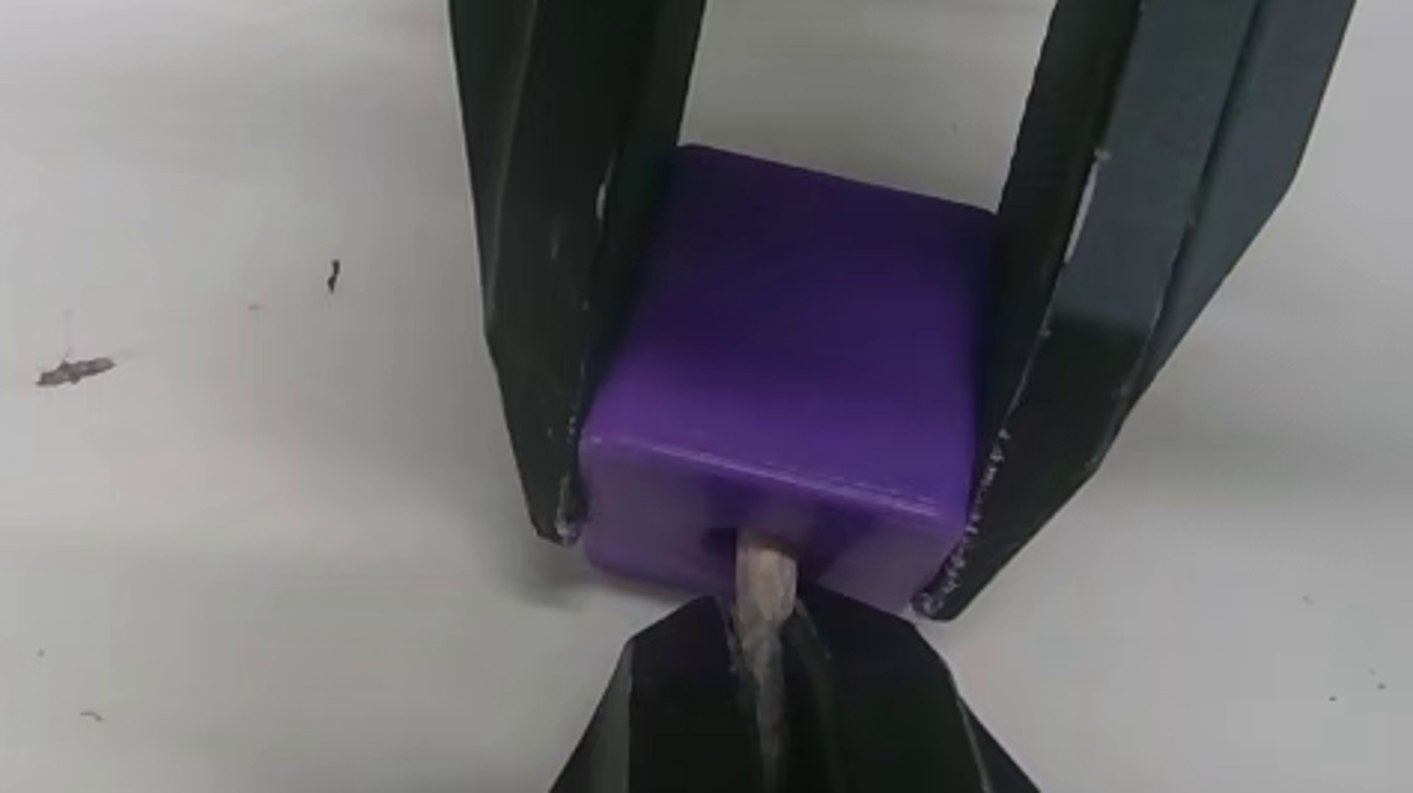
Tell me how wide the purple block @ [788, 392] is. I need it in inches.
approx. 1.0 inches
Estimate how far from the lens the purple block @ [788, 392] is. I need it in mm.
approx. 86 millimeters
